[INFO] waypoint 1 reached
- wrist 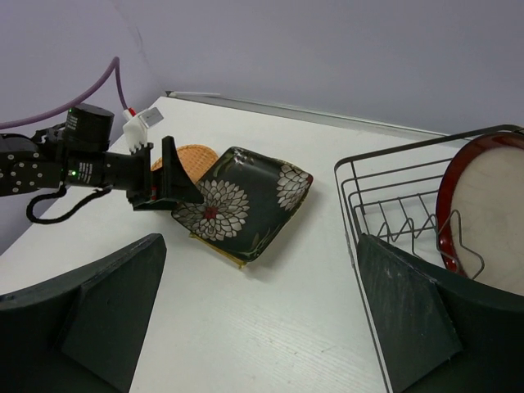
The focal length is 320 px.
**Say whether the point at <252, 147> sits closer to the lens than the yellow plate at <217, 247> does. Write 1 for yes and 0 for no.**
0

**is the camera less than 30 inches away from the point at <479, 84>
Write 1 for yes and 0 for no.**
1

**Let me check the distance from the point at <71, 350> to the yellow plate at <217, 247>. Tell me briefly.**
I'd say 17.1 inches.

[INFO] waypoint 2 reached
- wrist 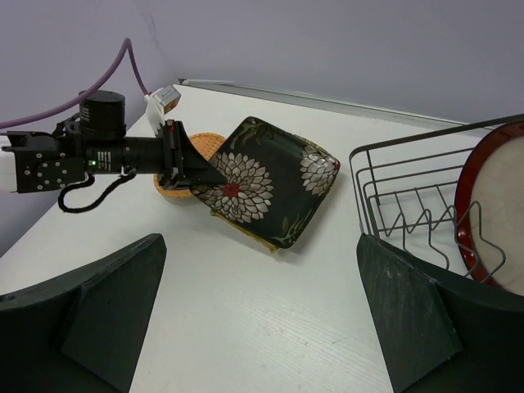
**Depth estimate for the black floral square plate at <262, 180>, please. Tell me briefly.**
I'd estimate 21.2 inches.

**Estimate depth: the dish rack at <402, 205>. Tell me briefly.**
It's roughly 19.5 inches from the lens.

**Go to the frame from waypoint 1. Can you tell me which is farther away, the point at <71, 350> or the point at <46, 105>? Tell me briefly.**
That would be the point at <46, 105>.

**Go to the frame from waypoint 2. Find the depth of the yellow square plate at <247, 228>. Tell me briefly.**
Approximately 20.0 inches.

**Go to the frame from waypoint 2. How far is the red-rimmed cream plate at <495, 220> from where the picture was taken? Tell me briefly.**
It's 14.4 inches away.

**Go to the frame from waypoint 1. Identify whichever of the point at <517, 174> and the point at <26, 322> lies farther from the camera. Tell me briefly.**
Probably the point at <517, 174>.

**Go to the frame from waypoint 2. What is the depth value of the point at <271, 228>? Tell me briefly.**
Its depth is about 19.5 inches.

